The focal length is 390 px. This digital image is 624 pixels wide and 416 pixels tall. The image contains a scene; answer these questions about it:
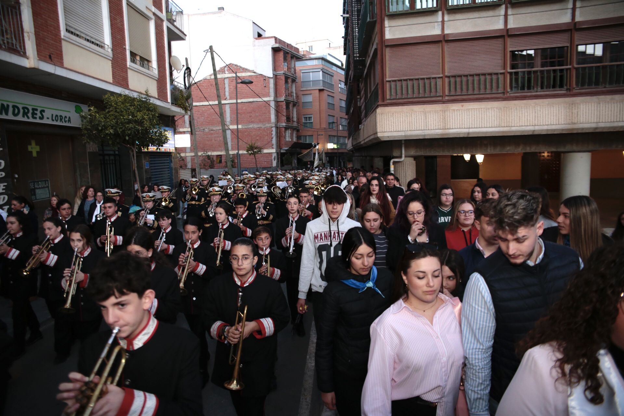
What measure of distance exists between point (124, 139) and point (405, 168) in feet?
28.7

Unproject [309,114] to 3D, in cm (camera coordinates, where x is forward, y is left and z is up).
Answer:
(5947, 42, 1402)

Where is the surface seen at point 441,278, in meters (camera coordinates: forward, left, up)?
(2.34, -0.77, -0.42)

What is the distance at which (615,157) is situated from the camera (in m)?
18.1

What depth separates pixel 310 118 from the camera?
59.4 m

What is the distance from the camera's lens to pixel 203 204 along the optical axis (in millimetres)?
9836

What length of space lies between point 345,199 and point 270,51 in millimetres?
47016

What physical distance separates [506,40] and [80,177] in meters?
14.4

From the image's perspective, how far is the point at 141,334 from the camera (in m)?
2.02

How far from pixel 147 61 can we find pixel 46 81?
21.9 feet

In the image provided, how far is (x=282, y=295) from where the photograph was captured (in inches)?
133

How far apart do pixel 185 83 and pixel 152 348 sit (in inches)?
937

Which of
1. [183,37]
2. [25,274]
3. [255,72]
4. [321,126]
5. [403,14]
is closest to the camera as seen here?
[25,274]

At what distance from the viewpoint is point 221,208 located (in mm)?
6234

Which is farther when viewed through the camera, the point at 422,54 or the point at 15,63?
the point at 422,54

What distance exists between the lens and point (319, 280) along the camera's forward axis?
4.22m

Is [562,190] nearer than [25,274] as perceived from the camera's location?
No

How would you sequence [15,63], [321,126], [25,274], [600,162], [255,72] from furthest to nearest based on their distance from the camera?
[321,126] → [255,72] → [600,162] → [15,63] → [25,274]

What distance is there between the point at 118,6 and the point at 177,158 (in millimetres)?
9303

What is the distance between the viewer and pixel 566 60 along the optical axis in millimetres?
11680

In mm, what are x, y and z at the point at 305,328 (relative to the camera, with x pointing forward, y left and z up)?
(5887, 99, -1800)

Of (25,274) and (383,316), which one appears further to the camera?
(25,274)

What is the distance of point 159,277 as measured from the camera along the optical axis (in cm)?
366
